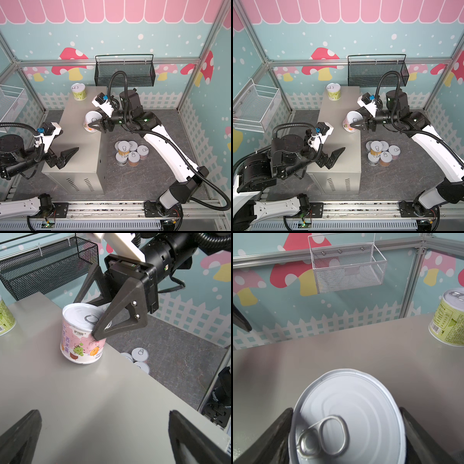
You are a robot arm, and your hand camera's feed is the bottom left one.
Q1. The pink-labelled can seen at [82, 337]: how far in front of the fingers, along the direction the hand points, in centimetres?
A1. 10.0

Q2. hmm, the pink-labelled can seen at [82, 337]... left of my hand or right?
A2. left

